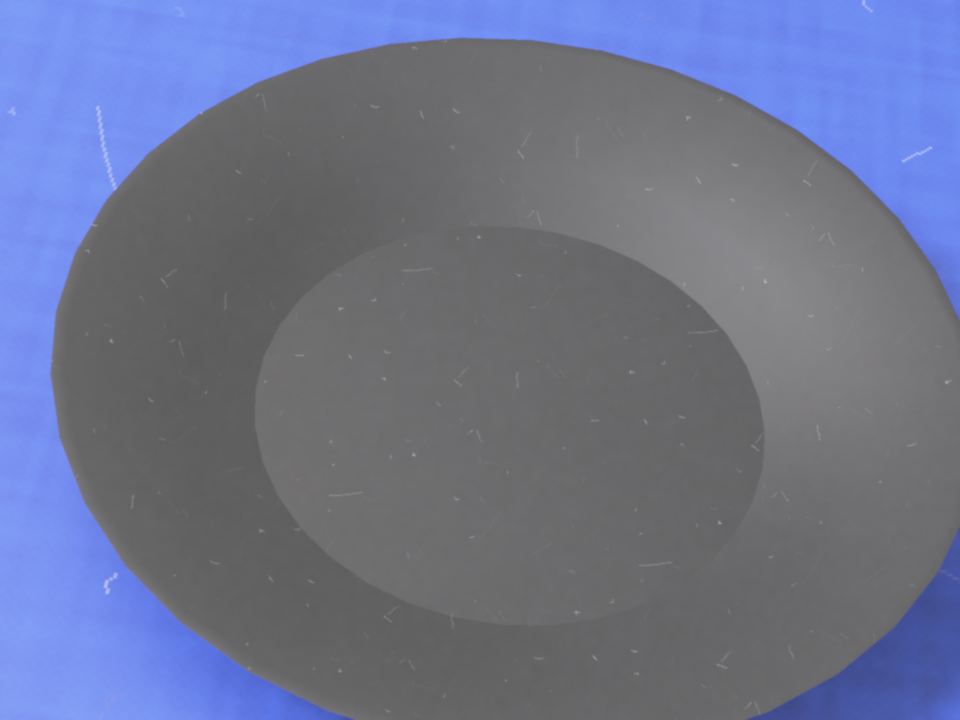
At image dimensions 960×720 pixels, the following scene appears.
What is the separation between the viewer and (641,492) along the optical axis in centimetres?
50.3

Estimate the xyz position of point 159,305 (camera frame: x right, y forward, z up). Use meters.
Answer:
(-0.070, 0.511, 0.012)

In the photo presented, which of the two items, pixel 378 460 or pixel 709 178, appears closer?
pixel 378 460

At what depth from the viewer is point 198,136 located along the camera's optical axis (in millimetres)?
533

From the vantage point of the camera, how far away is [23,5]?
1.942ft

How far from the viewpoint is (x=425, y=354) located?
0.52 m

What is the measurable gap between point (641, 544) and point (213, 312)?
4.24 inches

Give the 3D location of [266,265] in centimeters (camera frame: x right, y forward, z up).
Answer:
(-4.8, 53.1, 2.1)

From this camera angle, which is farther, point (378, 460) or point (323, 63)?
point (323, 63)

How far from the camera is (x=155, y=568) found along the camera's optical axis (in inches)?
17.94

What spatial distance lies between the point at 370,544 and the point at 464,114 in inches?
4.71

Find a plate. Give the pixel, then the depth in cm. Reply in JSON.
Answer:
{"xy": [512, 389], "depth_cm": 51.9}

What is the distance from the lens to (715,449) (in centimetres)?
51.3

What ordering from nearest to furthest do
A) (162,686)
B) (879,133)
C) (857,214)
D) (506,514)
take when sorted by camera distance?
(162,686)
(506,514)
(857,214)
(879,133)

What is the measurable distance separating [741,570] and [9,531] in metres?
0.15

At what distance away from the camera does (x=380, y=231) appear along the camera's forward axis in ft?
1.79

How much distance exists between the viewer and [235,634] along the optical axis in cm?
44.8

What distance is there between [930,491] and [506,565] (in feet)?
0.29
